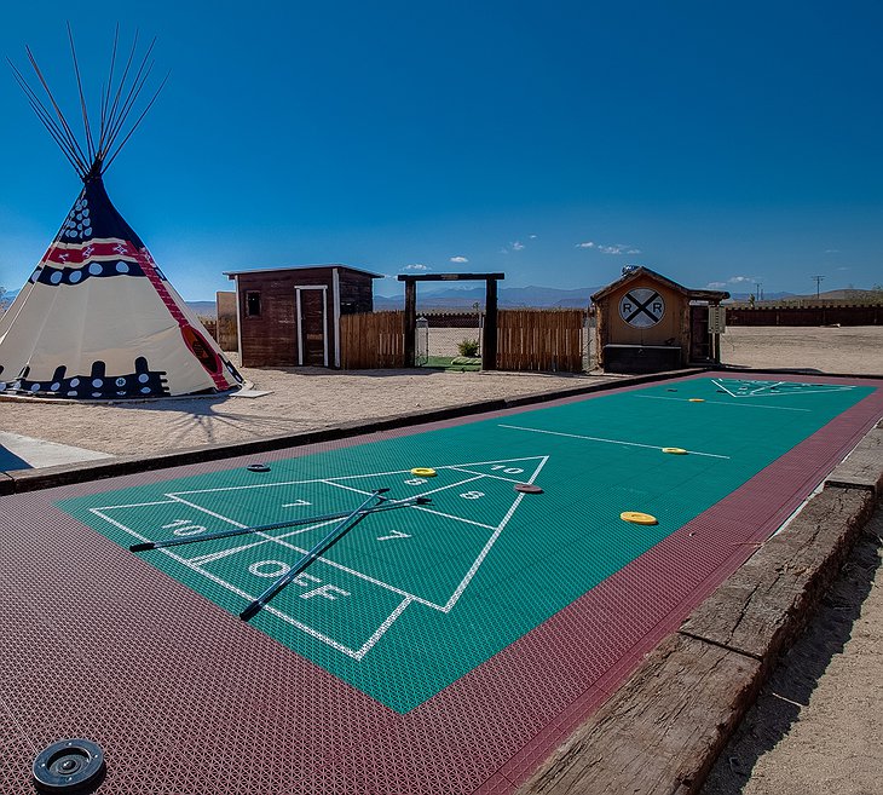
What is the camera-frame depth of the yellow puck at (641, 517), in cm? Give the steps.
Edges: (620, 515), (657, 521)
Real size across the line of sight ≈ 26.7 cm
Size in the image = √((657 − 620)² + (521 − 515)²) = 37 px
Focal length ≈ 620 px
Distance = focal length × real size / size in the image = 620 × 26.7 / 37 = 447.4 cm
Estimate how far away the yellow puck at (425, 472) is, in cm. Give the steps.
Edges: (410, 473), (436, 473)
Real size across the line of sight ≈ 22.9 cm
Size in the image = 436 − 410 = 26 px
Distance = focal length × real size / size in the image = 620 × 22.9 / 26 = 546.1 cm
